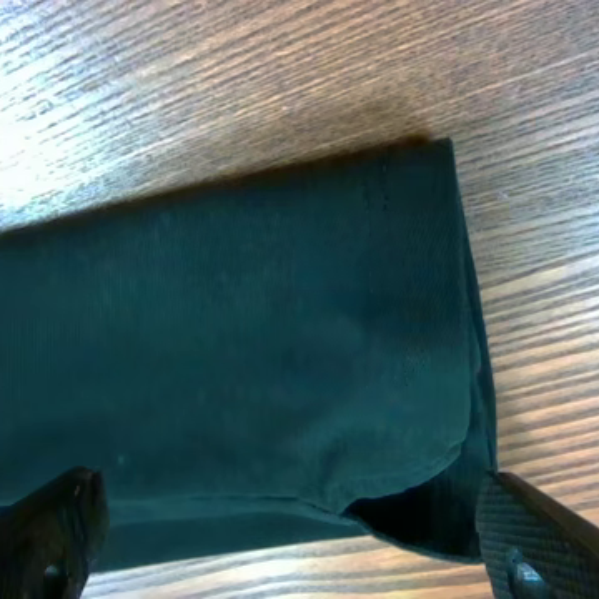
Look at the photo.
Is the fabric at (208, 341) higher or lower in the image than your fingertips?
higher
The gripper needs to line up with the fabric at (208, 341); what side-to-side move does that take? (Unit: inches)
1.0in left
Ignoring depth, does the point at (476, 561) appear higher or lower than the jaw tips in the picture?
lower
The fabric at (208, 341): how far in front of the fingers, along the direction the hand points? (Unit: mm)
77mm
